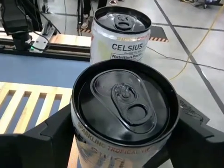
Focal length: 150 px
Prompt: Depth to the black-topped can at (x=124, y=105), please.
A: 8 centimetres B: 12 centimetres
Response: A

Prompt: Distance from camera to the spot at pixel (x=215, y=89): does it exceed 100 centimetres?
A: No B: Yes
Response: B

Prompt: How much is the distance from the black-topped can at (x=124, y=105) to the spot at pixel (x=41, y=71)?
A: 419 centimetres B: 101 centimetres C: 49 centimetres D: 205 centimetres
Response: C

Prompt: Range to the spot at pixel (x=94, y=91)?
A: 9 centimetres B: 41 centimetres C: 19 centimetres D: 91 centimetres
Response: A

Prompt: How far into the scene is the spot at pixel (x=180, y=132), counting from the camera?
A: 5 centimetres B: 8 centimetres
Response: B

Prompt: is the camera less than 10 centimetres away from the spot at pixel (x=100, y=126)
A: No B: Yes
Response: B

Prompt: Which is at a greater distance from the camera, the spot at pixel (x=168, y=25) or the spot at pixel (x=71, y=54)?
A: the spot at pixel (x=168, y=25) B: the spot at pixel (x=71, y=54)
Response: A

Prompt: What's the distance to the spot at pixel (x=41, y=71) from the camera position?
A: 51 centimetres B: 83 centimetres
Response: A

